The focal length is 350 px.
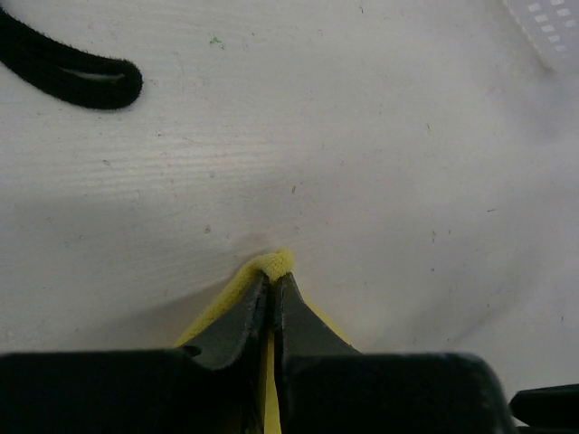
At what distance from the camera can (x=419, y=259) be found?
0.208 metres

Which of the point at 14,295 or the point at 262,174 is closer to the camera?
the point at 14,295

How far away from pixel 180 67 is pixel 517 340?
11.51 inches

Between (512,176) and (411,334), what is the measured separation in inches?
5.75

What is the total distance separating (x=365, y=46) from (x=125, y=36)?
11.7 centimetres

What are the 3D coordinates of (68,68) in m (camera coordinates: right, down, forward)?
(-0.075, -0.050, 0.115)

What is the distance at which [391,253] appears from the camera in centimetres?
19.6

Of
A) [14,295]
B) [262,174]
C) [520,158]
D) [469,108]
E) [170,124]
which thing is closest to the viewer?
[14,295]

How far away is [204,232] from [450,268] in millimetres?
158

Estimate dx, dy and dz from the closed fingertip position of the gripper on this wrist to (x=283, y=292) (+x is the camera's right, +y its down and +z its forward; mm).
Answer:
(4, 0, -30)

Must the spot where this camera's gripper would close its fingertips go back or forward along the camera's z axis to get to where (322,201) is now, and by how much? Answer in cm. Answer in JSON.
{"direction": "forward", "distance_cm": 2.4}

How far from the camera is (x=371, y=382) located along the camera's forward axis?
0.032 meters

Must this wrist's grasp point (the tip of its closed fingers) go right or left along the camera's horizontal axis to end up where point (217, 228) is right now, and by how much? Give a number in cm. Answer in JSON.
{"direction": "left", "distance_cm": 2.4}

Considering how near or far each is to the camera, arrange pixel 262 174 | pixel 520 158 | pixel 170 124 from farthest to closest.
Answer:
1. pixel 520 158
2. pixel 262 174
3. pixel 170 124

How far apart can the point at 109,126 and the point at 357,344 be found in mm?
152

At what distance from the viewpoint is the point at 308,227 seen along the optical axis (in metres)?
0.168

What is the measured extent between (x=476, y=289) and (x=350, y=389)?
0.239 m

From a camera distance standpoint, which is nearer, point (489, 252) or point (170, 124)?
point (170, 124)

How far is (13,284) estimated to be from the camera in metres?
0.112

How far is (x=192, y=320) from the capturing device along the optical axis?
0.140 m

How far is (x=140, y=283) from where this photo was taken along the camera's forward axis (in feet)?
0.429

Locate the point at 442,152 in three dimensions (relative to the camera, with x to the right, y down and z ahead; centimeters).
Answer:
(9.1, -4.2, 21.7)

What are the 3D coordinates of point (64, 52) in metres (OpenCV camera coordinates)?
(-0.075, -0.054, 0.113)

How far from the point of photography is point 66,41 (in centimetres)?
11.8

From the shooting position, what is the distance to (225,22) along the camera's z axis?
146mm

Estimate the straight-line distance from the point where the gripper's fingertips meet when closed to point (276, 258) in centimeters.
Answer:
0.9

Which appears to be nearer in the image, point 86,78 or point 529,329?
point 86,78
